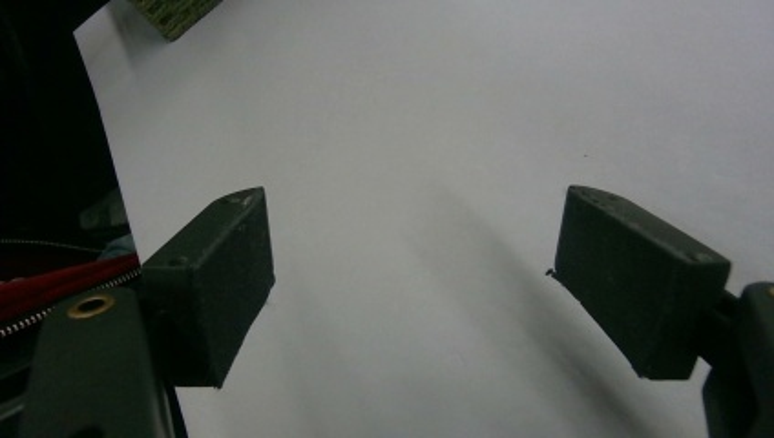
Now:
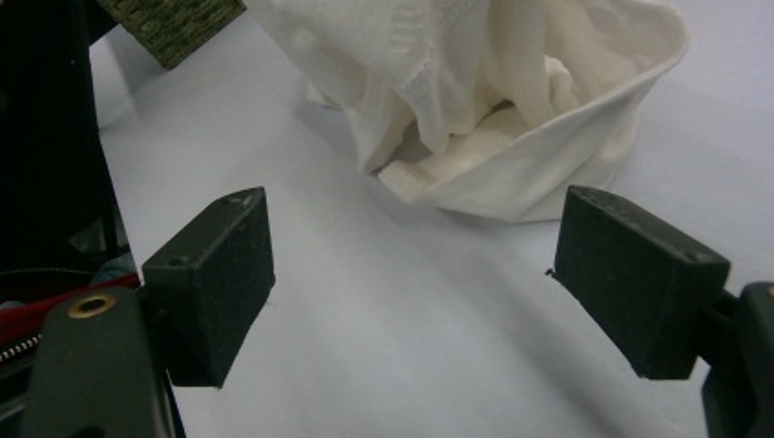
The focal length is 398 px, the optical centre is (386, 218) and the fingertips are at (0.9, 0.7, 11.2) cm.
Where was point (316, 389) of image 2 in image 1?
[321, 389]
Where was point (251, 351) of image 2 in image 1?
[252, 348]
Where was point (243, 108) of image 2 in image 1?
[247, 84]
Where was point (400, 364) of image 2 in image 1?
[408, 362]
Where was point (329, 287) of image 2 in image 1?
[334, 282]
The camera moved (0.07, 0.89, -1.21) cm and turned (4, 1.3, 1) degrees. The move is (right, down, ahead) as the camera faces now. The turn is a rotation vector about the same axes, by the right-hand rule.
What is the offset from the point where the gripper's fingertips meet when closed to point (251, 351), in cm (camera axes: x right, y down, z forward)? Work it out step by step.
Match in image 1: (252, 348)
Lens distortion: small
With the camera's turn undone = (252, 348) rotated by (-4, -1.3, -1) degrees = (241, 383)
Disparity in y = 383 - 351 = 32 px
Pixels from centre = 383 - 218 = 165 px
Depth = (focal length × move down - pixels from centre × move ahead) / disparity = (398 × 0.89 - 165 × (-1.21)) / 32 = (354.22 - (-199.65)) / 32 = 553.87 / 32 = 17.3 cm
Right of the camera = (x - centre x) × depth / focal length = (251 - 386) × 17.3 / 398 = -5.9 cm
Down from the camera = (y - centre y) × depth / focal length = (351 - 218) × 17.3 / 398 = 5.8 cm
From the fingertips = (right, down, depth) - fingertips = (-5.9, 5.8, 17.3) - (0.9, 0.7, 11.2) = (-6.8, 5.1, 6.1) cm
Between the fingers? no
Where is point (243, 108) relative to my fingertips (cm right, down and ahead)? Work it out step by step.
Match in image 1: (247, 84)
Lens distortion: small
With the camera's turn undone = (247, 84) rotated by (-4, -1.3, -1) degrees = (238, 116)
Disparity in y = 116 - 108 = 8 px, too small to triangulate
Estimated depth ≈ 28.0 cm
Right of the camera = (x - centre x) × depth / focal length = (243 - 386) × 28.0 / 398 = -10.1 cm
Down from the camera = (y - centre y) × depth / focal length = (108 - 218) × 28.0 / 398 = -7.7 cm
From the fingertips = (right, down, depth) - fingertips = (-10.1, -7.7, 28.0) - (0.9, 0.7, 11.2) = (-11.0, -8.4, 16.8) cm
Between the fingers? no
